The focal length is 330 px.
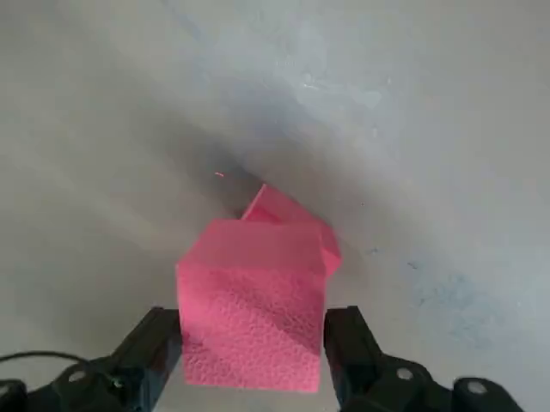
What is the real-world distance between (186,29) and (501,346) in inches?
13.46

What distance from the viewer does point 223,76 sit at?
0.739 feet

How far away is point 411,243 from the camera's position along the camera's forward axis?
25.1cm

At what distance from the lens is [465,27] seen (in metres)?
0.211

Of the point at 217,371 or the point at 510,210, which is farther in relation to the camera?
the point at 510,210

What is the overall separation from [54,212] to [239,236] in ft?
0.599

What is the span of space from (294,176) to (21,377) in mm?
309

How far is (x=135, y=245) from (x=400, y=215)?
20.6cm

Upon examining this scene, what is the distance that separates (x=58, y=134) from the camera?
240 millimetres

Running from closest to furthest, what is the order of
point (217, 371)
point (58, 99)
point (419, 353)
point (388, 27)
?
point (217, 371) → point (388, 27) → point (58, 99) → point (419, 353)

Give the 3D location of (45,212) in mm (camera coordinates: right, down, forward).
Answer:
(-181, 2, 257)

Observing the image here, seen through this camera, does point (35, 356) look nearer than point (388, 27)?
No

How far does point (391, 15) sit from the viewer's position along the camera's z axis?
211 millimetres

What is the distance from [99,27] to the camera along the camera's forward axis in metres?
0.220

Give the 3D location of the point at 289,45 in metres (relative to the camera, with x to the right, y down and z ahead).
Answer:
(0.008, -0.108, 0.218)

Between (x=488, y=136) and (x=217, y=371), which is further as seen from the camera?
(x=488, y=136)

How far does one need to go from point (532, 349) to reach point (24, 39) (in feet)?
1.472

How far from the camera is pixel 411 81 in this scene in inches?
8.69

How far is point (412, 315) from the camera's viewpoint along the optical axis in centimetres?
26.8

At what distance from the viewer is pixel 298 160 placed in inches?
9.38

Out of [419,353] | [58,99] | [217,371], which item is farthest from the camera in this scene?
[419,353]

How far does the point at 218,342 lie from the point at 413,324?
19.4 cm

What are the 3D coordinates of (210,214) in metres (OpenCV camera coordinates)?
(-0.051, 0.003, 0.252)
